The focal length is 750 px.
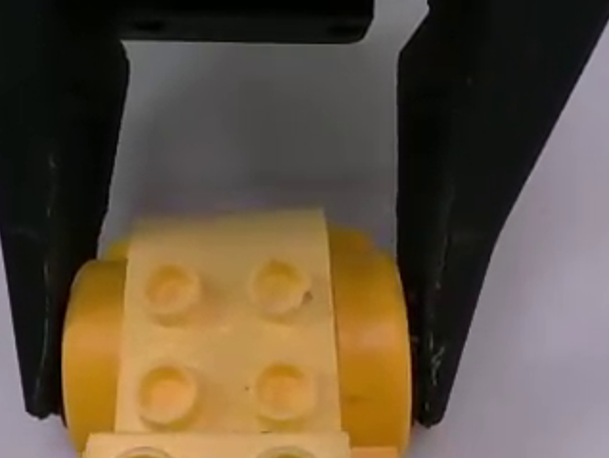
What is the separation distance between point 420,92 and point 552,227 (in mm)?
53

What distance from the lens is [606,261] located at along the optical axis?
16.6 centimetres

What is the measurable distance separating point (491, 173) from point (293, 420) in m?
0.05

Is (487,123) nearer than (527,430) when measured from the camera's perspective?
Yes

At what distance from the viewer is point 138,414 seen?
0.10m

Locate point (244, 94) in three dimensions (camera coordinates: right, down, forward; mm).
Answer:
(-15, -33, 185)

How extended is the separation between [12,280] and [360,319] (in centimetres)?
5.6

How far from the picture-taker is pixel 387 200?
6.75 inches

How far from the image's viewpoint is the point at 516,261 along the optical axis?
0.16m

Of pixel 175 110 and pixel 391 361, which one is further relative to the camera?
pixel 175 110

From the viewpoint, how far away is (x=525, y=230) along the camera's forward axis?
0.17m

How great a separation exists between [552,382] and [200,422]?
0.08 meters

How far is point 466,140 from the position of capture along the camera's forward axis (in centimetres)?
11.3

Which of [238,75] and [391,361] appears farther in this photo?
[238,75]

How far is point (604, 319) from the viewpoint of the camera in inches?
6.24

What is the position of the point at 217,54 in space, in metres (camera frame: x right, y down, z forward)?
(-0.023, -0.044, 0.192)

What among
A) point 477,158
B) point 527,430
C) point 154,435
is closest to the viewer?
point 154,435

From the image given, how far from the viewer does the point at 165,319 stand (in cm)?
10.8

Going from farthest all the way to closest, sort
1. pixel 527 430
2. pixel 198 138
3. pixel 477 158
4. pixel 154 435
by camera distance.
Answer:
pixel 198 138, pixel 527 430, pixel 477 158, pixel 154 435

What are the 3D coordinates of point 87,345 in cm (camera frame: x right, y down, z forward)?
(-3.4, 1.8, 11.5)

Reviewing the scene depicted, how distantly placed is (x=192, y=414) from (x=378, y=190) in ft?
0.28

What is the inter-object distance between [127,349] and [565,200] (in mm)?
109

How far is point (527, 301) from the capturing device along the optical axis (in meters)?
0.16
